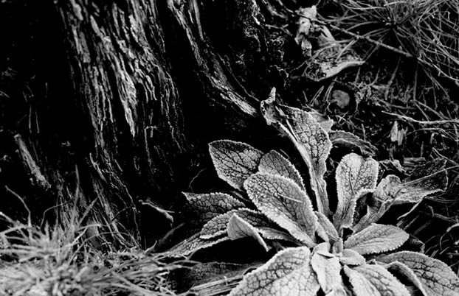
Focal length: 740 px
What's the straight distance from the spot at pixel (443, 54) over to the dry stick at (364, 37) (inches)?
The distance is about 4.1 inches.

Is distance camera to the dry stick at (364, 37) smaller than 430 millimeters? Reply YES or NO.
NO

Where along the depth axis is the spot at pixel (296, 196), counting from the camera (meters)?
Maybe 0.809 meters.

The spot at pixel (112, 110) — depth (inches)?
It's 30.2 inches away.

